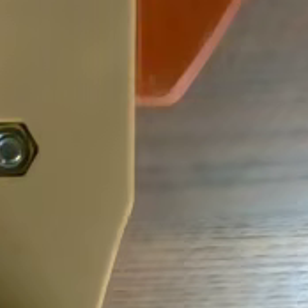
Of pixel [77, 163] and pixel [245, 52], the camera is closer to pixel [77, 163].
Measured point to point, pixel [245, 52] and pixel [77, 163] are three inches apart.
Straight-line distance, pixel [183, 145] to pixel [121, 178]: three inches.
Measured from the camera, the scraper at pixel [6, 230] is three inches away.
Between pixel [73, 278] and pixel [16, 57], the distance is one inch.
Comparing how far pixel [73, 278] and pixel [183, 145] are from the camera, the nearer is pixel [73, 278].
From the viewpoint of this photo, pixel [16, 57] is three inches away.
